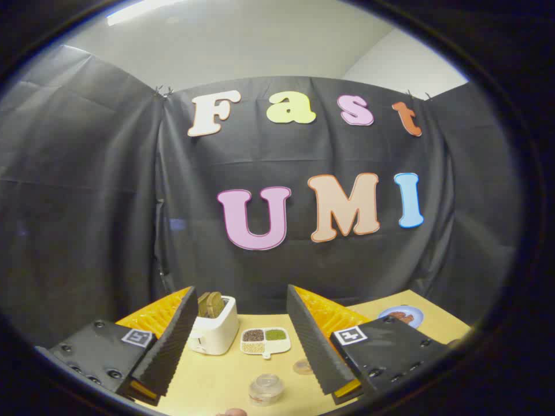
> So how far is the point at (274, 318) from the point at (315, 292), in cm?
24.4
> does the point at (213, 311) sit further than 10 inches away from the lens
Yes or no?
yes
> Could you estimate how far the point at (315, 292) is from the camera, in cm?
76.7
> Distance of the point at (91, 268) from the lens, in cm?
35.2
